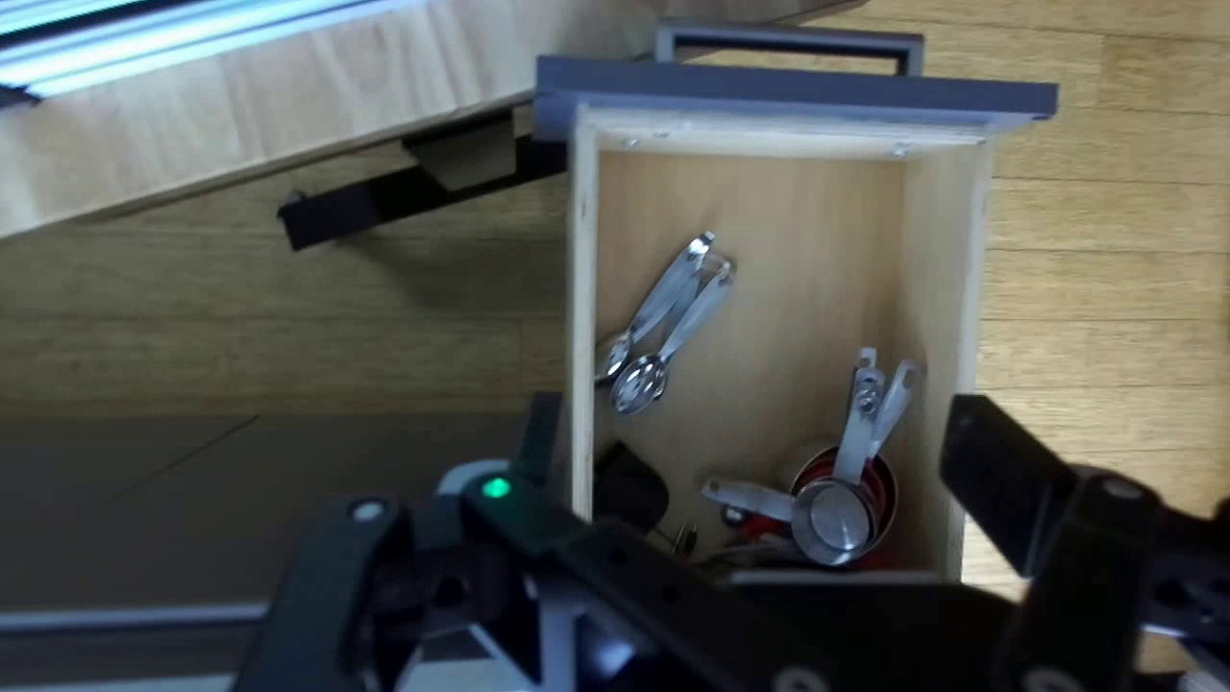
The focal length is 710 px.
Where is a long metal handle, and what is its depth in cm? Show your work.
Position in the image: (685, 265)
Opposite edges: (631, 338), (709, 232)
Span in the image = √((709 - 631)² + (338 - 232)²) = 132 px
Physical span ≈ 10.1 cm
Distance = focal length · physical span / span in the image = 710 · 10.1 / 132 = 54.3 cm
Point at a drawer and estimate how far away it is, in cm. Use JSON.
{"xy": [822, 164], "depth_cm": 54.8}
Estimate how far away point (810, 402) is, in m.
0.57
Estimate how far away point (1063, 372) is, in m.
1.42
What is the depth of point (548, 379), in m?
1.30
